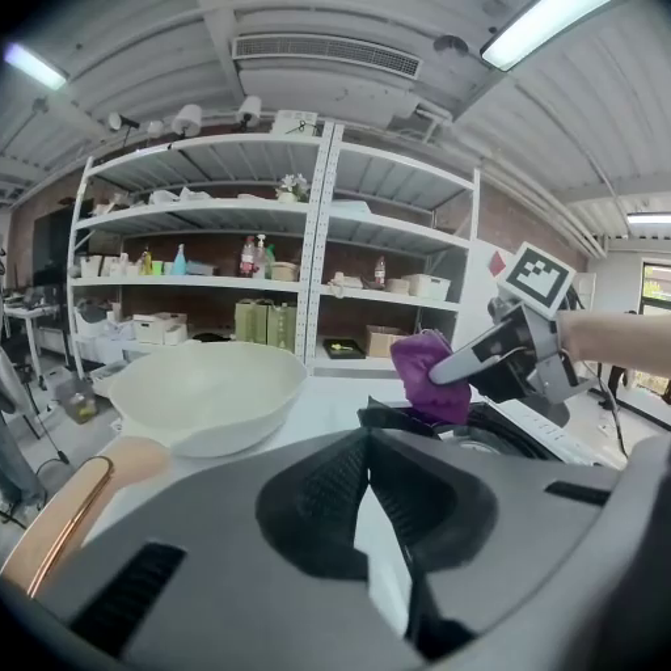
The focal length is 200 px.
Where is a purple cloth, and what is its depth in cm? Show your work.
Position in the image: (418, 353)
Opposite edges: (410, 336), (454, 423)
Size in pixels = √((454 − 410)² + (423 − 336)²) = 97 px
Actual size ≈ 11.6 cm
Depth = focal length × actual size / size in pixels = 200 × 11.6 / 97 = 23.9 cm
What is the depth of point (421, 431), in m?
0.192
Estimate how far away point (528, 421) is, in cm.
23.3
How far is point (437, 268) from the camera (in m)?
1.589
